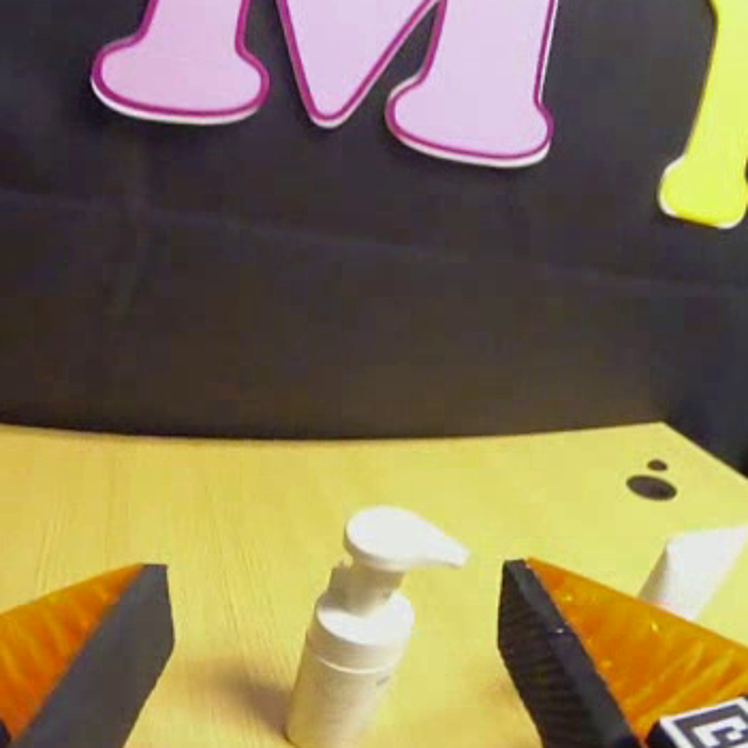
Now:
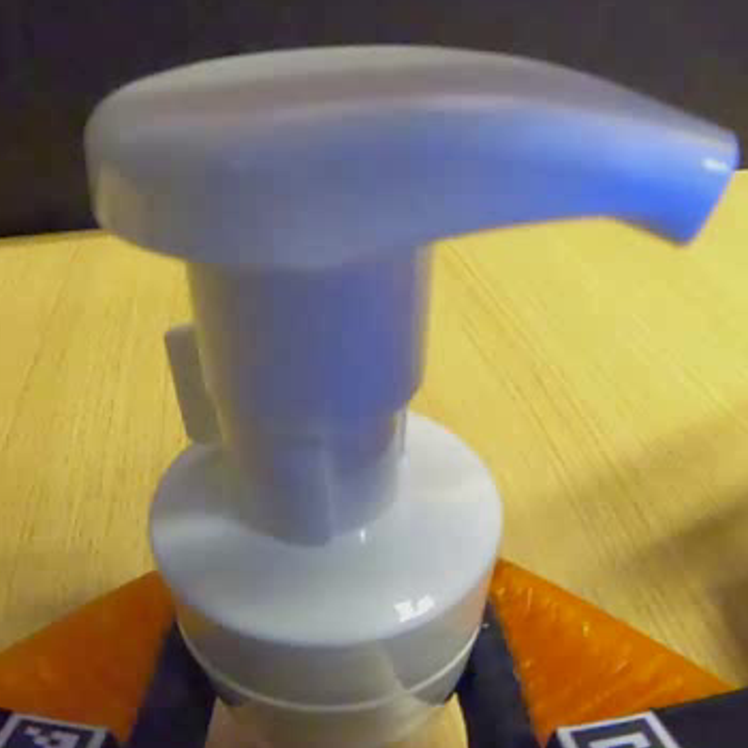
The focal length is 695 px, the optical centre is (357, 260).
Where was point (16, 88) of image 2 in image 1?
[102, 345]
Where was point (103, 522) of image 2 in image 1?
[184, 635]
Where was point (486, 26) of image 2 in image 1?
[418, 344]
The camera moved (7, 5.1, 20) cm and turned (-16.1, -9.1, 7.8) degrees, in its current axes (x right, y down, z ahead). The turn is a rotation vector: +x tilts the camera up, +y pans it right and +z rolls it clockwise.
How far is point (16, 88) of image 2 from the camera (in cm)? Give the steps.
Match in image 1: (102, 345)
Lens distortion: too large to triangulate
Depth ≈ 32.3 cm
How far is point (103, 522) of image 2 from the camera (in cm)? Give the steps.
Match in image 1: (184, 635)
Lens distortion: too large to triangulate
Depth ≈ 20.4 cm
